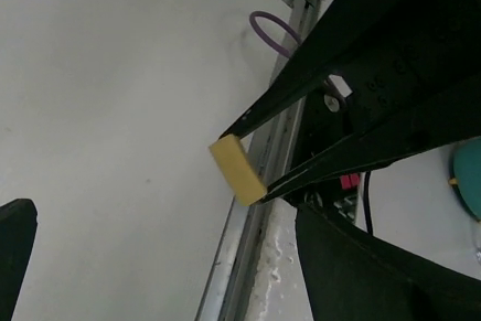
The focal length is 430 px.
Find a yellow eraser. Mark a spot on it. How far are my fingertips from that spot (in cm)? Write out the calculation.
Where the fingertips would meet: at (162, 209), depth ≈ 14.9 cm
Yellow eraser: at (228, 152), depth ≈ 19.8 cm
Forward = object depth - fingertip depth = 19.8 - 14.9 = 4.9 cm
Right of the fingertips ≈ 2.8 cm
Down from the fingertips ≈ -2.0 cm
Straight-line distance = sqrt(forward^2 + right^2 + down^2) = sqrt(4.9^2 + 2.8^2 + (-2.0)^2) = 6.0 cm
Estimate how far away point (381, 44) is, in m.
0.195
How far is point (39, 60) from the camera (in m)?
0.383
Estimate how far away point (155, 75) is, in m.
0.449
